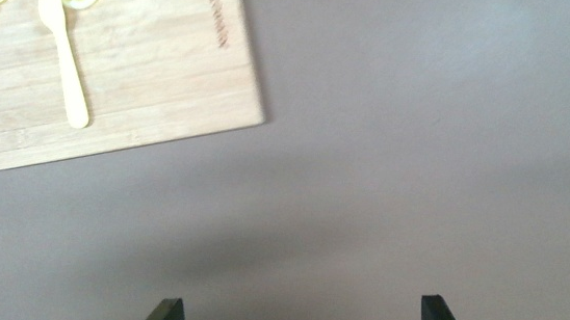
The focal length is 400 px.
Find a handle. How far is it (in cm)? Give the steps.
Pixel: (73, 92)
Edges: (60, 31), (80, 127)
Apparent size = √((80 − 60)² + (127 − 31)²) = 98 px
Real size ≈ 10.2 cm
Distance from the camera = focal length × real size ÷ apparent size = 400 × 10.2 ÷ 98 = 41.6 cm
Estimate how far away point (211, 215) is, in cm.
45.9
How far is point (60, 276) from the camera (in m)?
0.475
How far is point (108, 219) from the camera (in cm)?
46.2
